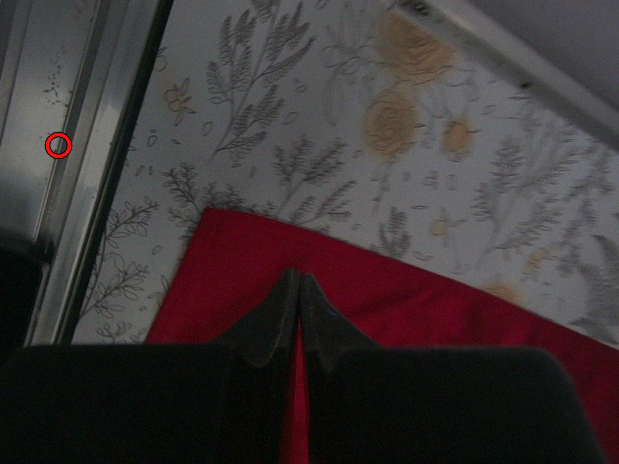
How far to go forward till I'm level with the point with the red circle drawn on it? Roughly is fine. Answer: 5 centimeters
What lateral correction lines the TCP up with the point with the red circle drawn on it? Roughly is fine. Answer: left by 10 centimeters
